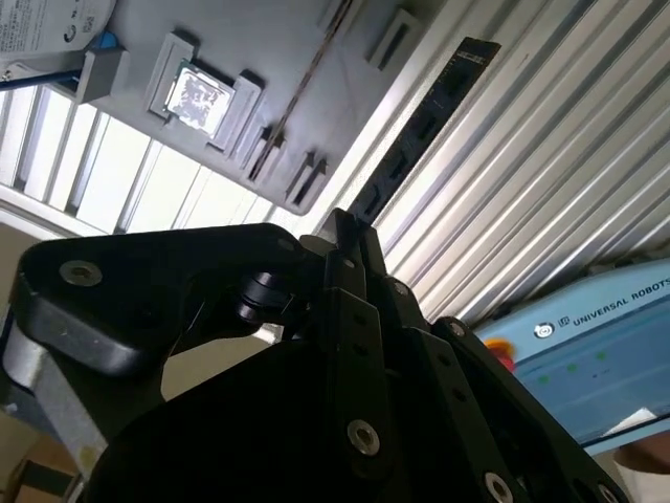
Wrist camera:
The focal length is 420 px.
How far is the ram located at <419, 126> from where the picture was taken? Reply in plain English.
It's 5.3 in away.
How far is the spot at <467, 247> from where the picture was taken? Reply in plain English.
It's 13.8 in away.
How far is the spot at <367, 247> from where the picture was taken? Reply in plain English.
It's 5.3 in away.
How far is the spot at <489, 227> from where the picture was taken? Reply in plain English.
It's 13.4 in away.
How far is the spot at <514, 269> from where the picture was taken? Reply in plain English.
It's 14.1 in away.
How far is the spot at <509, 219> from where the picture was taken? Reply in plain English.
It's 13.2 in away.
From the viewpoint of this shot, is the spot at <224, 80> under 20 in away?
yes
